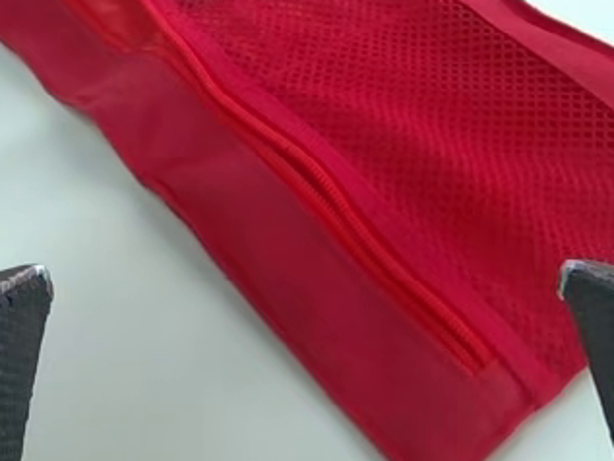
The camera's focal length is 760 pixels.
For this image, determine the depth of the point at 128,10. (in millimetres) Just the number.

284

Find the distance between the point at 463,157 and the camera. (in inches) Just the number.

10

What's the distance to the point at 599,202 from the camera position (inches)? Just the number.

10

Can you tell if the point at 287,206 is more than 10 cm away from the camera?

yes

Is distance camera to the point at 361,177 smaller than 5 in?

no

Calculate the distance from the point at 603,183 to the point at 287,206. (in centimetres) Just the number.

10

